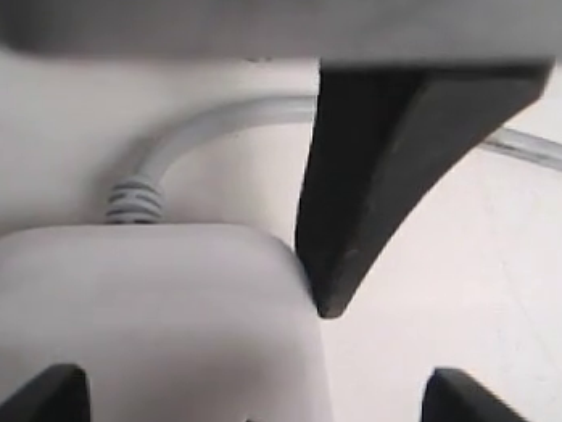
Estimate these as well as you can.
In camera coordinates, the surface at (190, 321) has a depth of 15.2 centimeters.
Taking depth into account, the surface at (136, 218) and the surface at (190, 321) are 3.2 centimeters apart.
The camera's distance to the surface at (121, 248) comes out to 15.5 centimeters.
